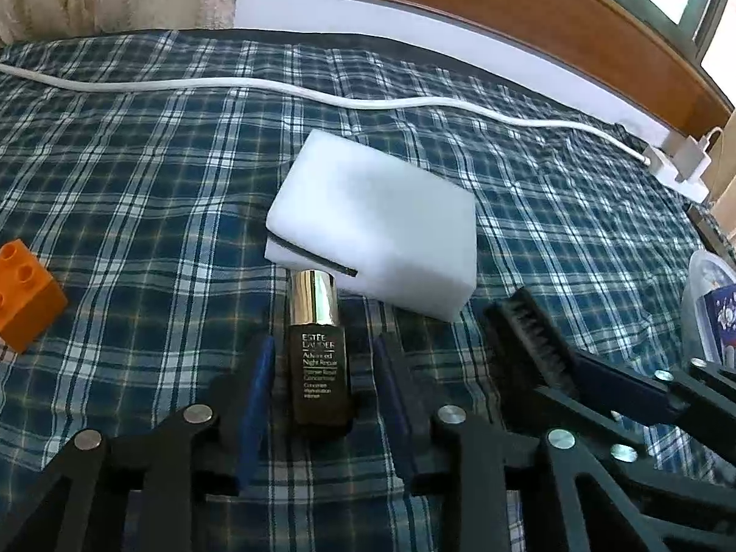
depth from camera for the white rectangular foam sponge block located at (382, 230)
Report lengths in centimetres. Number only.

13.2

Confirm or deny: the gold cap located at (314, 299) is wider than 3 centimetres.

no

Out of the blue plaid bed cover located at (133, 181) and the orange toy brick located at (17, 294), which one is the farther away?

blue plaid bed cover

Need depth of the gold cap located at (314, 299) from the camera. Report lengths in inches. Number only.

5.0

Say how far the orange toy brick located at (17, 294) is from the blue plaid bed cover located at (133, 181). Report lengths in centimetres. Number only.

8.6

